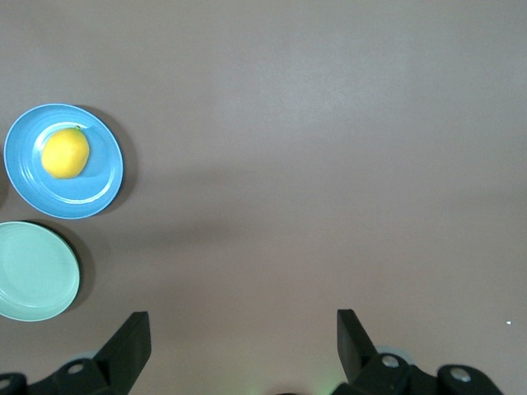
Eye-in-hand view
[request] Hey, how wide's the blue plate at (x=76, y=197)?
[reply] 20.2 cm.
[request] At what distance from the camera does the blue plate at (x=76, y=197) appear?
[reply] 57.6 cm.
